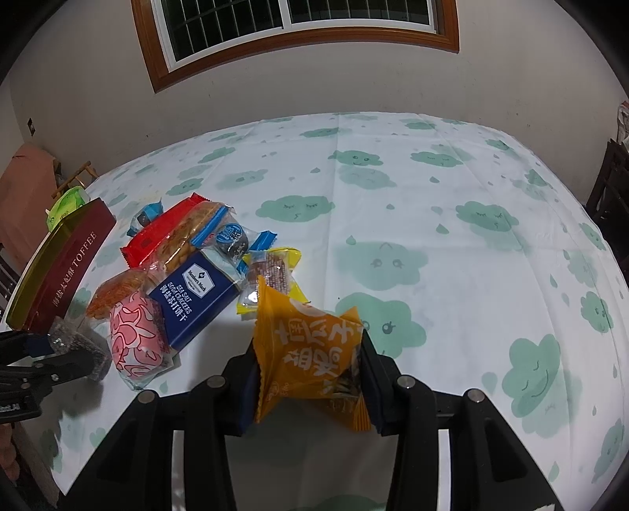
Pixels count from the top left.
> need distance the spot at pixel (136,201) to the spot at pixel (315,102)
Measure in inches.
37.5 in
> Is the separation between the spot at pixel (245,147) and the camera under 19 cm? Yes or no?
no
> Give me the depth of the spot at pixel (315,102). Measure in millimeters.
915 mm
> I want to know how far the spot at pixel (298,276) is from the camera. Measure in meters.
0.165 m
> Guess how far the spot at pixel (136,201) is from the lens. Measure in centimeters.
31.2 cm
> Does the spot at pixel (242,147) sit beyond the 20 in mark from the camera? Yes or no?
no
